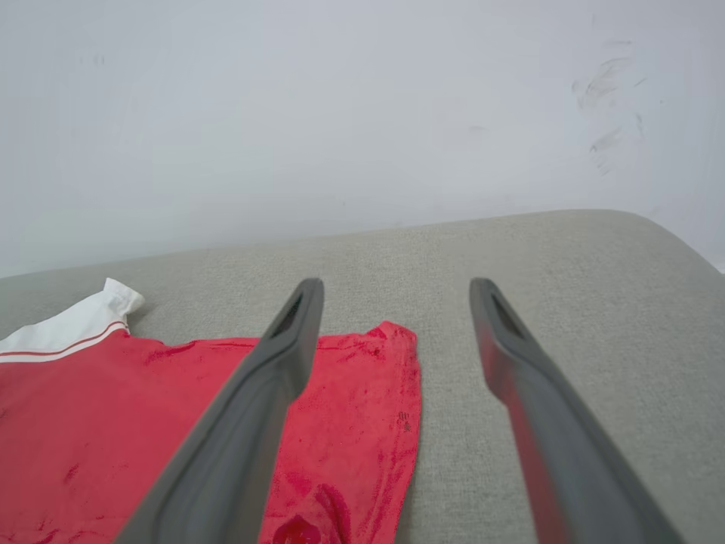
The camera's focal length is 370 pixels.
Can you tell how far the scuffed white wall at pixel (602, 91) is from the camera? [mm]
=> 521 millimetres from the camera.
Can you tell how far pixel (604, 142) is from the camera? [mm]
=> 562 millimetres from the camera.
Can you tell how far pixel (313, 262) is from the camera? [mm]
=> 439 millimetres from the camera.
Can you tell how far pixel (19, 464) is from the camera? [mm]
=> 280 millimetres from the camera.
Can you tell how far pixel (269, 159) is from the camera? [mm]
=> 625 millimetres from the camera.
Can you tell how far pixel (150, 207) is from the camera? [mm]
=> 695 millimetres from the camera.
